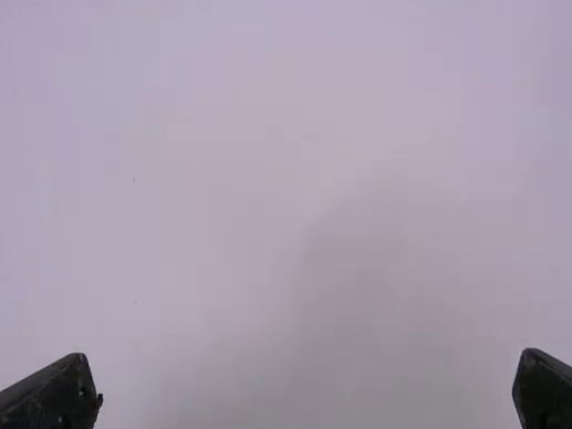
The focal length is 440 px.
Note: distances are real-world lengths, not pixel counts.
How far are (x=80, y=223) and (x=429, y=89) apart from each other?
0.556ft

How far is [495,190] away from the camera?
19.2 cm

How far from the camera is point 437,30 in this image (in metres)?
0.220

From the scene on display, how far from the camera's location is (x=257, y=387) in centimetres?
16.2

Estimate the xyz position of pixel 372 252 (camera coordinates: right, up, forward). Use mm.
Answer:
(36, -16, 180)

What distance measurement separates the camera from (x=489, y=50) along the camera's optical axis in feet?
0.715

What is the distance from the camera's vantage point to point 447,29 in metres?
0.221

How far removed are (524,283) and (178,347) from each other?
0.472ft

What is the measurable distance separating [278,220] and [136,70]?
0.324 feet

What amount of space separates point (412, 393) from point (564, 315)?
7.4 centimetres

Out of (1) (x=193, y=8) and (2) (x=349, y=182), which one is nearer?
(2) (x=349, y=182)

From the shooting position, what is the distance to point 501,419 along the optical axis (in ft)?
0.528

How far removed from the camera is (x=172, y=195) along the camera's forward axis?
186mm

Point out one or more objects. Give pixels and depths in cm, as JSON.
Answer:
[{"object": "pale lilac-white bench", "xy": [280, 113], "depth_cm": 20.0}]

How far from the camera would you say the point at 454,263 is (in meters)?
0.180

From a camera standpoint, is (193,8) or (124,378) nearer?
(124,378)

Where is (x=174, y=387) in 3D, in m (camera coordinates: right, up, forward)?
(-0.041, -0.064, 0.161)

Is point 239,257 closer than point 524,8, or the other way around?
point 239,257
